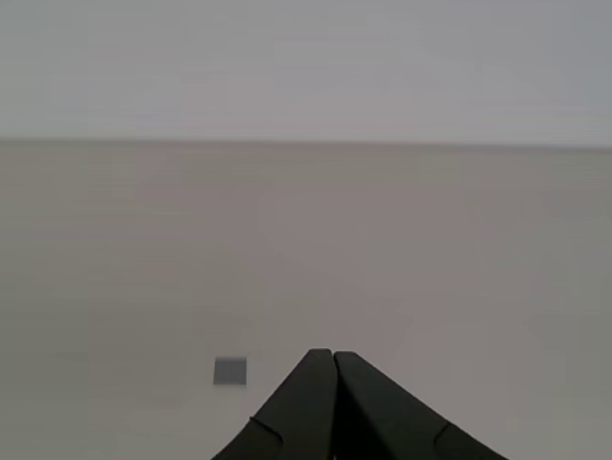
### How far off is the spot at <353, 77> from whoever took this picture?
about 547mm

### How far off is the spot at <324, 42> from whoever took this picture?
about 520mm

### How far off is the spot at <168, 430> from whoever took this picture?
about 390mm

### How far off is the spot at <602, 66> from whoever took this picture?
about 531mm

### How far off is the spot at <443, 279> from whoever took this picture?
about 491mm

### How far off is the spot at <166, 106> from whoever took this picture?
about 584mm

